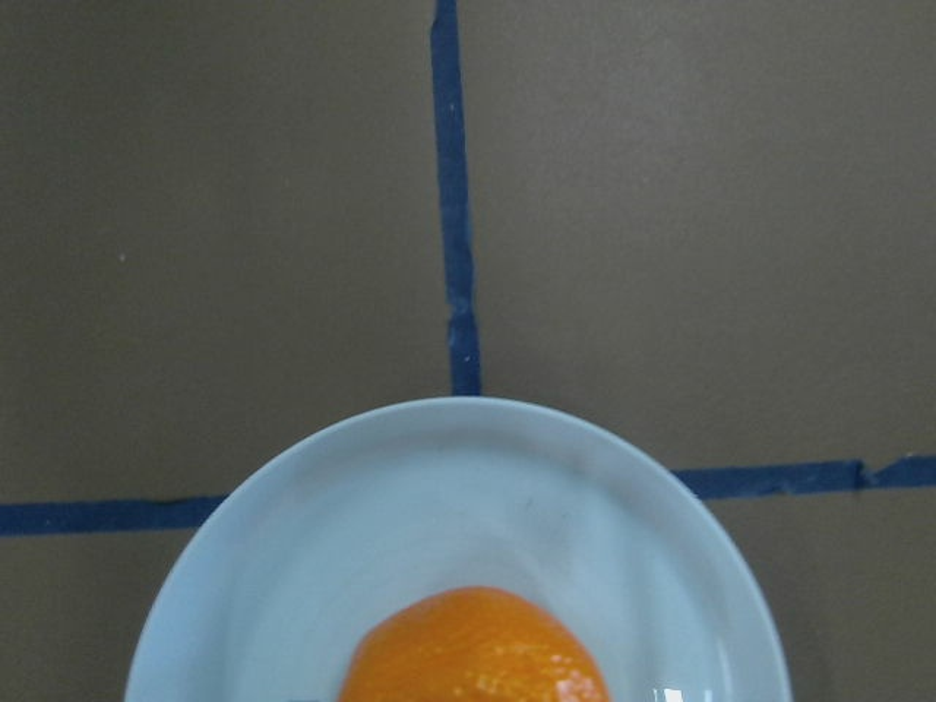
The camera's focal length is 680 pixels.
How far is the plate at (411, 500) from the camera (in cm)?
19.6
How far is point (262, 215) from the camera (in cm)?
22.8
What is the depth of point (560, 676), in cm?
17.1
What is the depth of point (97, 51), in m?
0.235
